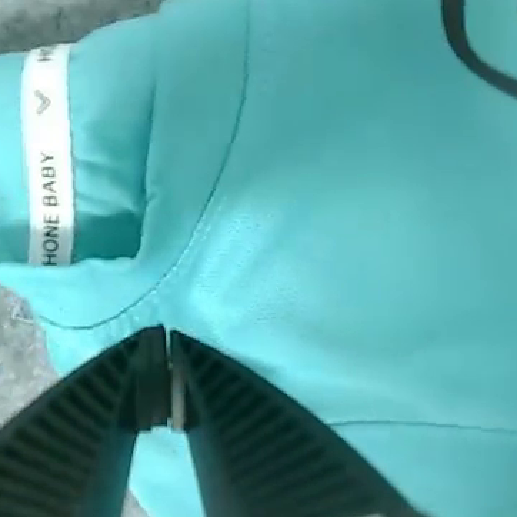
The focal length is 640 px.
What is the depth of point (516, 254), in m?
0.157
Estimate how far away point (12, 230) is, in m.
0.147
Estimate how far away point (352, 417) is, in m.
0.173
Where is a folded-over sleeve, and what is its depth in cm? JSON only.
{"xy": [37, 177], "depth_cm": 14.5}
